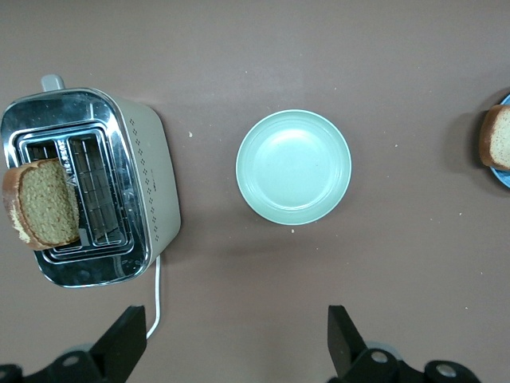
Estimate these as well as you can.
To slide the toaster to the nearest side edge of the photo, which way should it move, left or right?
Left.
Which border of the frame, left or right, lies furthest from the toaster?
Right.
